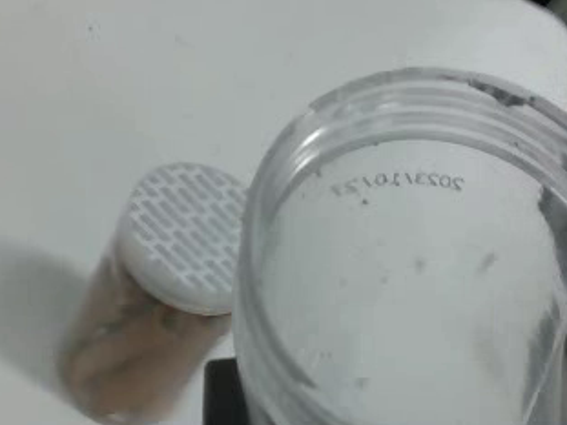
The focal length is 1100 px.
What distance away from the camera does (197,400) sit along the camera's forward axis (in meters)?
0.524

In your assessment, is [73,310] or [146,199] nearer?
[146,199]

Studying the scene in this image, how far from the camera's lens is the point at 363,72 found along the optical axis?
0.731 m

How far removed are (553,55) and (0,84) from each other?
42.1 cm

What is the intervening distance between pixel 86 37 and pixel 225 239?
0.257 meters

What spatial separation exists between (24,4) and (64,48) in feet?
0.121

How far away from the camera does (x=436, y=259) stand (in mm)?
192

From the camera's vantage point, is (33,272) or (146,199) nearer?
(146,199)

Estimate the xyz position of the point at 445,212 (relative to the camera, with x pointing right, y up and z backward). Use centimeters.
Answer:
(2.8, 0.0, -19.1)

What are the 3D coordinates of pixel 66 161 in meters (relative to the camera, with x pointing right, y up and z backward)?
(-0.115, 0.027, -0.585)

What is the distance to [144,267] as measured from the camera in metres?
0.418

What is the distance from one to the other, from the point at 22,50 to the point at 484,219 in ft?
1.556

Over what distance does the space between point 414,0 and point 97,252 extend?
13.87 inches

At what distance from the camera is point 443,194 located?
19.0cm

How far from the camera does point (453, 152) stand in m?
0.189

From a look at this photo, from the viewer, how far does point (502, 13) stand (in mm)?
836

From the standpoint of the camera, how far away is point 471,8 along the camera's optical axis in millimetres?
823

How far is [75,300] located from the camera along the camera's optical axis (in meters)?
0.533

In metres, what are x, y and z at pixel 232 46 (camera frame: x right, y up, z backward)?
(-0.032, 0.103, -0.693)

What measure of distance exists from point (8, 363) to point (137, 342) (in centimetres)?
8.2
